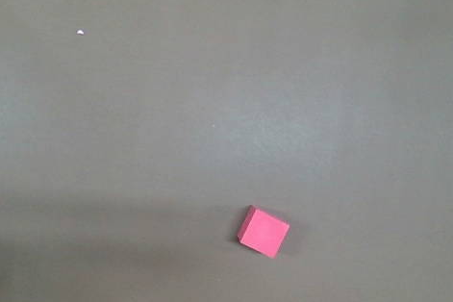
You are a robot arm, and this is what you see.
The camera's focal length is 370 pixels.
### The pink block @ (263,232) less wide than 10 cm? (yes/no)
yes

### Tell me the distance from the viewpoint to the pink block @ (263,232). Give it in centimetres. Number only.
58.2

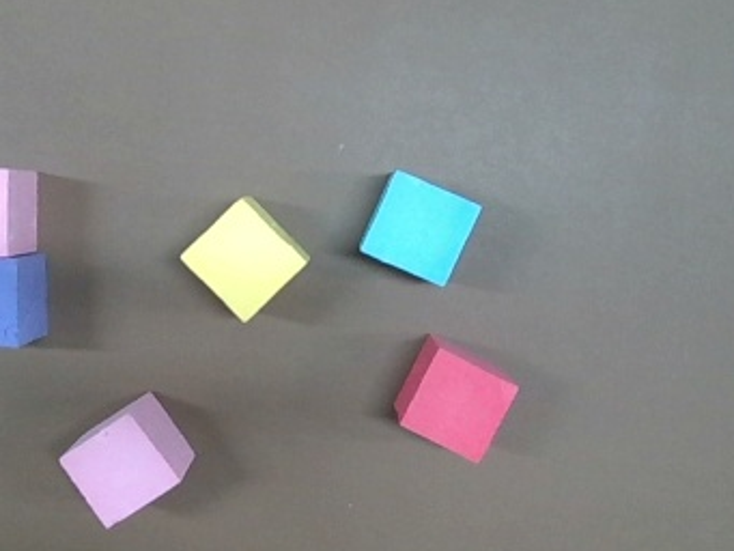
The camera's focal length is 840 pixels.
### The yellow block @ (246,257) less wide than 3 cm? (yes/no)
no

### Tell me the distance from the viewpoint to the pink block @ (132,457). Give it in centimetres. Number only.
56.4

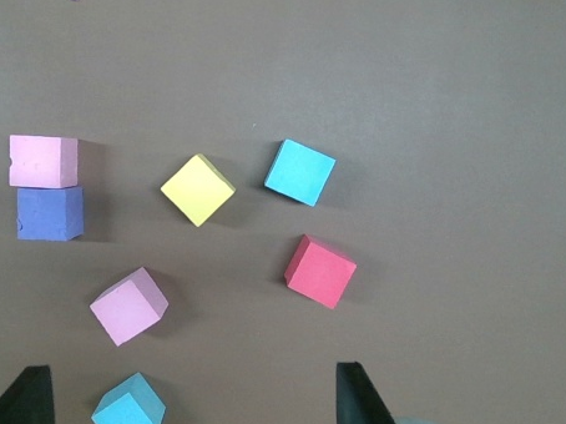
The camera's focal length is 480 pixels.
### The pink cube @ (43,160) less wide than 10 cm? (yes/no)
yes

### Tell me the distance from the viewpoint to the yellow block @ (197,188). Give it in centimetres. Number only.
55.1

